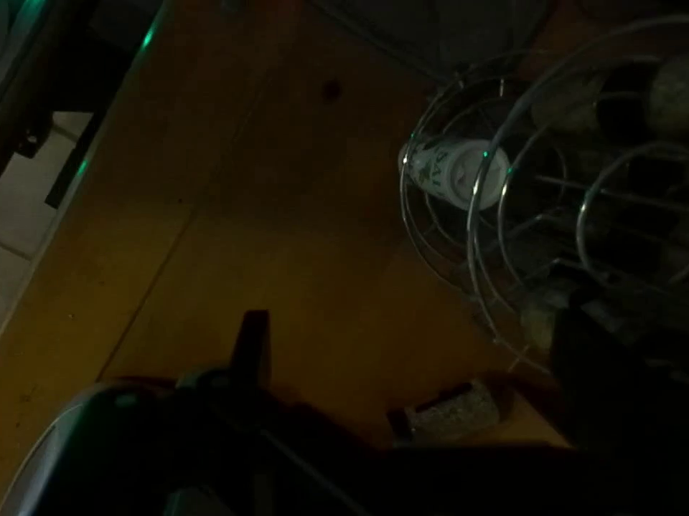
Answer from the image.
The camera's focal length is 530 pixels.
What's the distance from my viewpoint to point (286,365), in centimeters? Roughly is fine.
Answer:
44 centimeters.
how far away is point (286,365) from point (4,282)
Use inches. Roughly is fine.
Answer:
37 inches.
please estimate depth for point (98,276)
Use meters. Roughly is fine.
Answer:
0.39 meters.
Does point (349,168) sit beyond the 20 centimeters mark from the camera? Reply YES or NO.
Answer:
YES.
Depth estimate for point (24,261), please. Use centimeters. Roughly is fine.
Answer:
109 centimeters.
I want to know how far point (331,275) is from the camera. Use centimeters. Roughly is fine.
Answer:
42 centimeters.
